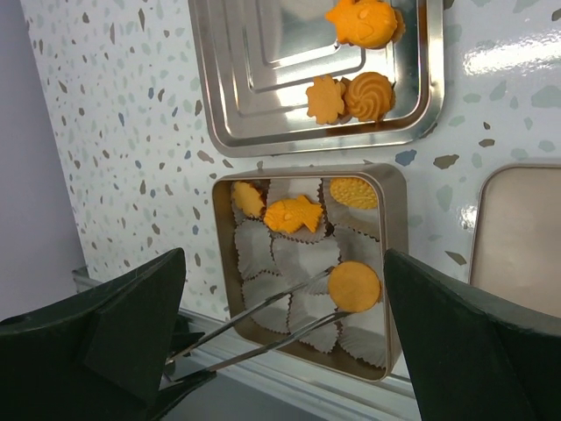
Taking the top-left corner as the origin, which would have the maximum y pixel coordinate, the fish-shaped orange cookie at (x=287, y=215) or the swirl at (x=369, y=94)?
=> The fish-shaped orange cookie
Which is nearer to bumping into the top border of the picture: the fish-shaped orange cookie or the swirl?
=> The swirl
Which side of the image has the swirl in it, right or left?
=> Right
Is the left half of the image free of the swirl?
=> Yes
